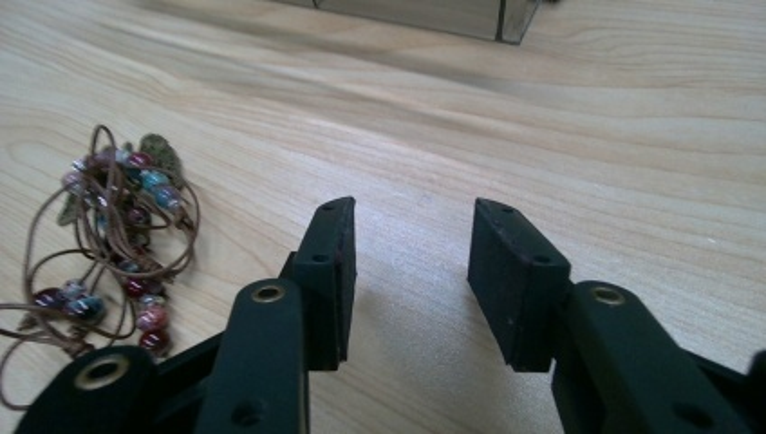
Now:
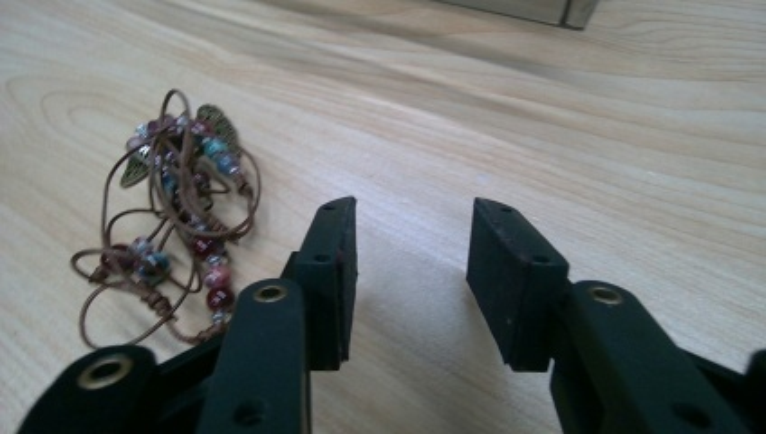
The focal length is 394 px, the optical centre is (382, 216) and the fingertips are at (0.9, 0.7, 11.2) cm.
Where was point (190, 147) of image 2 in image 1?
[121, 182]
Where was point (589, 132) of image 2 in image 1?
[536, 146]
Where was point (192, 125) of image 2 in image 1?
[130, 158]
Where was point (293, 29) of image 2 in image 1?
[242, 51]
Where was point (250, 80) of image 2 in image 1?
[196, 106]
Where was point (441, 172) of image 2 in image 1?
[386, 195]
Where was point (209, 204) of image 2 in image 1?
[145, 241]
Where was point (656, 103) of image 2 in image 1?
[603, 113]
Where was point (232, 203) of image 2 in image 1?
[172, 237]
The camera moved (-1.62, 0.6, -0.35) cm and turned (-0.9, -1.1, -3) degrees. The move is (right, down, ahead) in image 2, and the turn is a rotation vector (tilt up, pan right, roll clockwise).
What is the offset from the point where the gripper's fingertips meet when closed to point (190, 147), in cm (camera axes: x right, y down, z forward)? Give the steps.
In image 1: (121, 182)
Lens distortion: small
With the camera's turn undone = (121, 182) rotated by (0.9, 1.1, 3) degrees = (134, 163)
Shift in x = 134 - 190 = -56 px
Pixels from centre = 134 - 382 = -248 px
Depth = (focal length * move right - pixels from centre * move ahead) / shift = (394 * (-1.62) - (-248) * (-0.35)) / (-56) = (-638.28 - 86.8) / (-56) = -725.08 / (-56) = 12.9 cm
Right of the camera = (x - centre x) * depth / focal length = (190 - 382) * 12.9 / 394 = -6.3 cm
Down from the camera = (y - centre y) * depth / focal length = (147 - 216) * 12.9 / 394 = -2.3 cm
From the fingertips = (right, down, depth) - fingertips = (-6.3, -2.3, 12.9) - (0.9, 0.7, 11.2) = (-7.2, -3.0, 1.7) cm
Would the fingertips close on that exact spot? no
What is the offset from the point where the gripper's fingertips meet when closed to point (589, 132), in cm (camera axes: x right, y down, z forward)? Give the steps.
In image 1: (536, 146)
Lens distortion: small
With the camera's turn undone = (536, 146) rotated by (0.9, 1.1, 3) degrees = (549, 147)
Shift in x = 549 - 589 = -40 px
Pixels from centre = 549 - 382 = 167 px
Depth = (focal length * move right - pixels from centre * move ahead) / shift = (394 * (-1.62) - 167 * (-0.35)) / (-40) = (-638.28 - (-58.45)) / (-40) = -579.83 / (-40) = 14.5 cm
Right of the camera = (x - centre x) * depth / focal length = (589 - 382) * 14.5 / 394 = 7.6 cm
Down from the camera = (y - centre y) * depth / focal length = (132 - 216) * 14.5 / 394 = -3.1 cm
From the fingertips = (right, down, depth) - fingertips = (7.6, -3.1, 14.5) - (0.9, 0.7, 11.2) = (6.7, -3.8, 3.3) cm
Would the fingertips close on that exact spot? no
